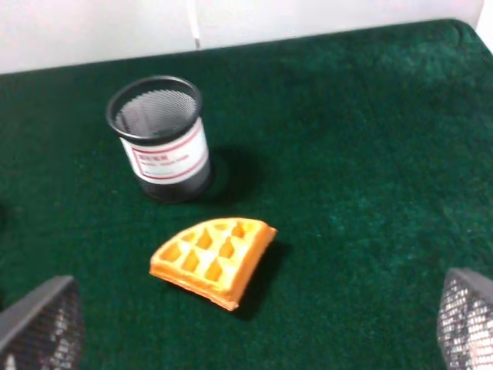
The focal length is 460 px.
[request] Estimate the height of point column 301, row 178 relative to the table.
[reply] about 0.0cm
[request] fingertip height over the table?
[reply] about 26.6cm
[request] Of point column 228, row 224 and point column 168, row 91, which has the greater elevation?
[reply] point column 168, row 91
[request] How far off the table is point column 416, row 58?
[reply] about 0.0cm
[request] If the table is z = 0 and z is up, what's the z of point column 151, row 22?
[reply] about 4.6cm
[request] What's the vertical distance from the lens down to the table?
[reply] about 37.7cm
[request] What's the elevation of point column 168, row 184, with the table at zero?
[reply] about 3.1cm
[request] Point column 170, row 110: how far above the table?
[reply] about 5.8cm
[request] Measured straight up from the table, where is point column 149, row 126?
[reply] about 4.5cm
